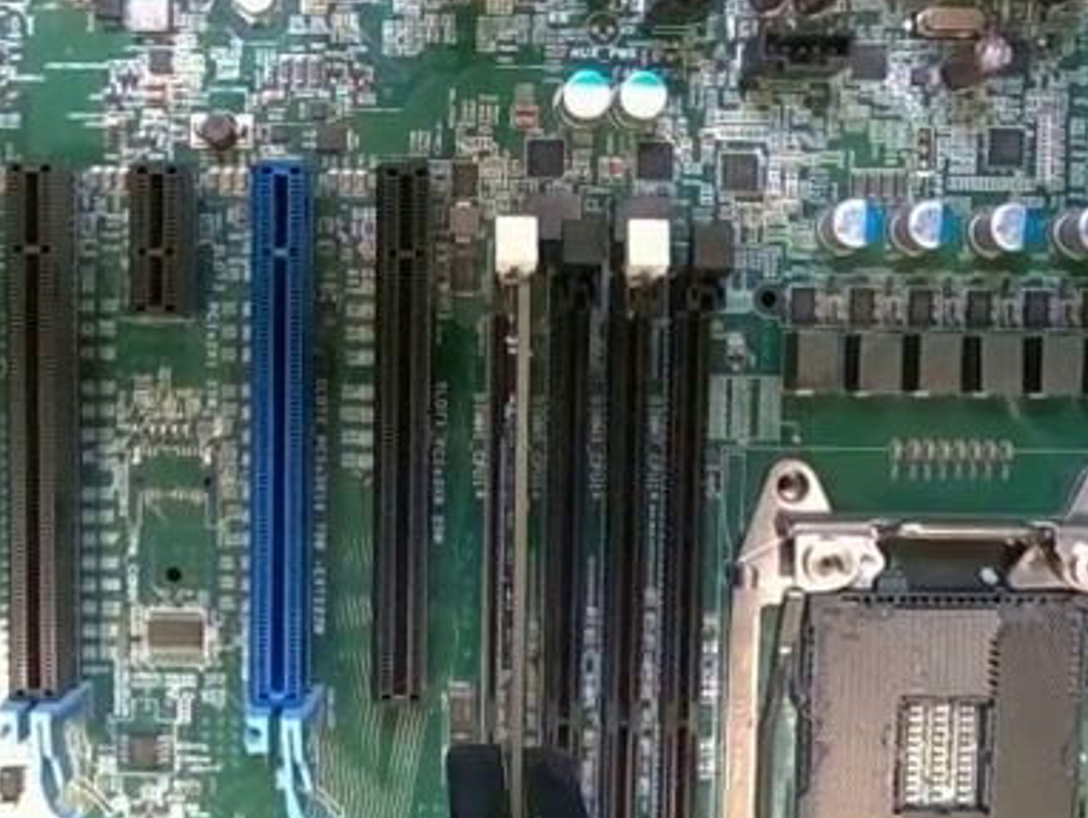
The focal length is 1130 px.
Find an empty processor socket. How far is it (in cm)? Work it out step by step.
Pixel: (941, 742)
Edges: (806, 740), (1079, 757)
Size in pixels = √((1079 - 806)² + (757 - 740)²) = 274 px
True size ≈ 4.9 cm
Distance from the camera = focal length × true size / size in pixels = 1130 × 4.9 / 274 = 20.2 cm
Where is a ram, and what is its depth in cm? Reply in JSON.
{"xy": [516, 514], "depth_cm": 18.9}
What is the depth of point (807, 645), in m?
0.195
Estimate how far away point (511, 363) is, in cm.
19.2
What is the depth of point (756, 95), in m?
0.192
